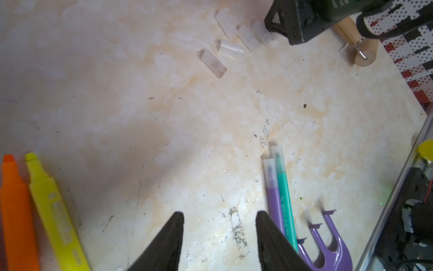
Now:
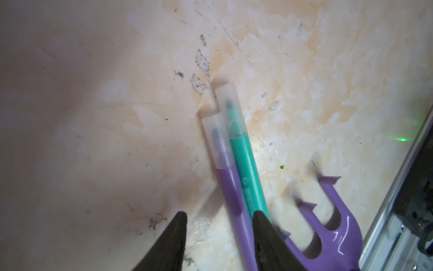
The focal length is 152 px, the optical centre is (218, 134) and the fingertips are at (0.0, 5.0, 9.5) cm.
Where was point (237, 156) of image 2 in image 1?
[279, 183]
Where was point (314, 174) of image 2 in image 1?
[319, 208]
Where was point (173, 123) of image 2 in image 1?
[249, 158]
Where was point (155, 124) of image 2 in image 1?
[241, 157]
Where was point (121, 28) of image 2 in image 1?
[235, 111]
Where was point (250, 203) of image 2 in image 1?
[284, 214]
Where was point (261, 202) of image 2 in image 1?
[291, 216]
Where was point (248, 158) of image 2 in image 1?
[286, 186]
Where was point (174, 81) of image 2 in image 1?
[252, 138]
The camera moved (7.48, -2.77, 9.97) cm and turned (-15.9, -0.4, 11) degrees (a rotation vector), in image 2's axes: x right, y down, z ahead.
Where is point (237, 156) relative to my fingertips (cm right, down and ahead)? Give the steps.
In image 1: (279, 183)
Lens distortion: small
Without the rotation = (279, 183) rotated by (15.9, 0.4, -11) degrees = (282, 128)
Shift in x = 282 - 237 = 45 px
Pixels from centre = 282 - 218 = 64 px
Depth = (focal length * move right - pixels from centre * move ahead) / shift = (152 * 7.48 - 64 * 9.97) / 45 = (1136.96 - 638.08) / 45 = 498.88 / 45 = 11.1 cm
Right of the camera = (x - centre x) * depth / focal length = (237 - 218) * 11.1 / 152 = 1.4 cm
Down from the camera = (y - centre y) * depth / focal length = (156 - 134) * 11.1 / 152 = 1.6 cm
Offset = (right, down, depth) - fingertips = (1.4, 1.6, 11.1) - (0.0, 5.0, 9.5) = (1.4, -3.4, 1.6) cm
Is that point where the fingertips would close? no
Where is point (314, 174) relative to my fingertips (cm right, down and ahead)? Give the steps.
In image 1: (319, 208)
Lens distortion: small, but non-square pixels can throw off triangulation
Estimated depth: about 14.3 cm
Right of the camera: about 9.0 cm
Down from the camera: about 3.5 cm
Offset = (right, down, depth) - fingertips = (9.0, 3.5, 14.3) - (0.0, 5.0, 9.5) = (9.0, -1.5, 4.8) cm
Is that point where the fingertips would close? no
